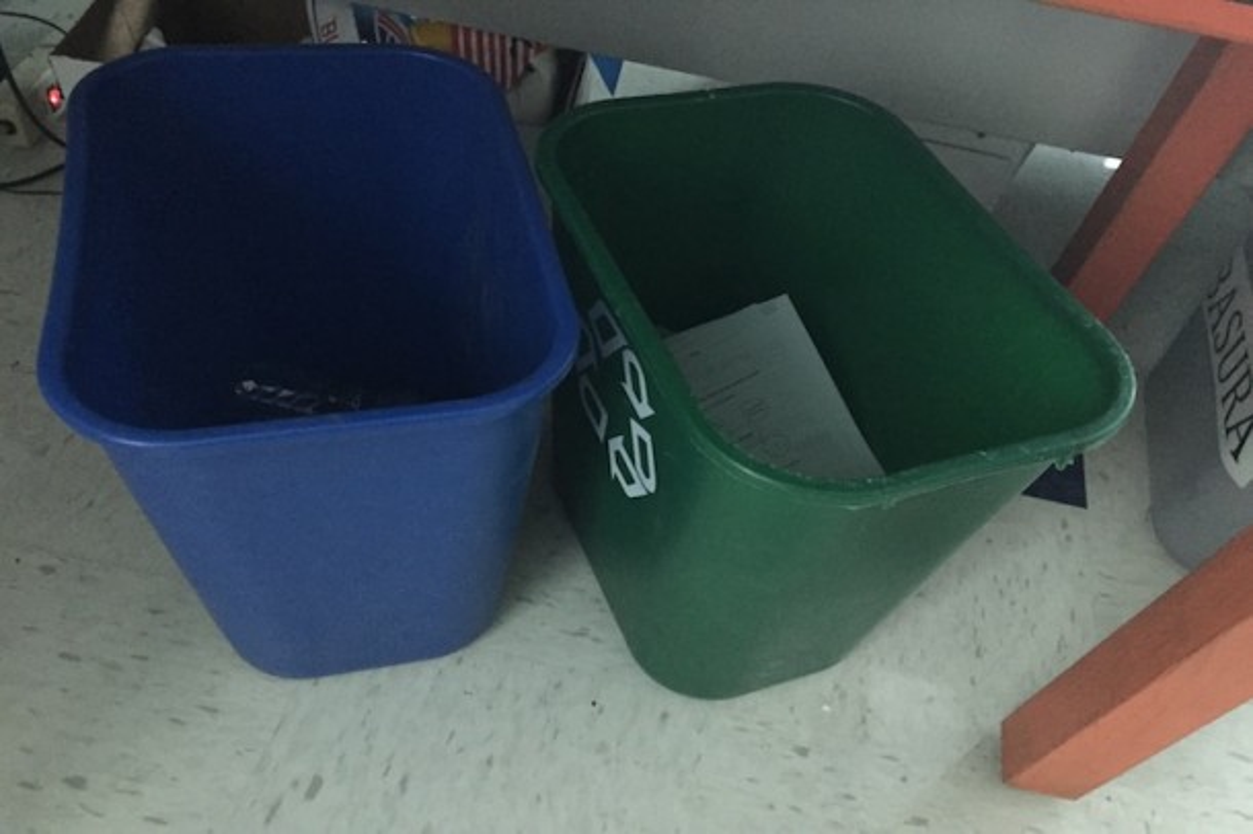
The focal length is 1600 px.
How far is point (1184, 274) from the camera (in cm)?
129.8
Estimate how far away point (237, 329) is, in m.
1.032
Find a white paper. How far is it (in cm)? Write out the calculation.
Location: (773, 393)
Opposite edges: (699, 325), (867, 477)
Size in pixels = sqrt((867 - 699)^2 + (477 - 325)^2) = 227 px
True size: about 15.5 cm
Depth = focal length * true size / size in pixels = 1600 * 15.5 / 227 = 109.3 cm
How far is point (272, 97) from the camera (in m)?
0.958
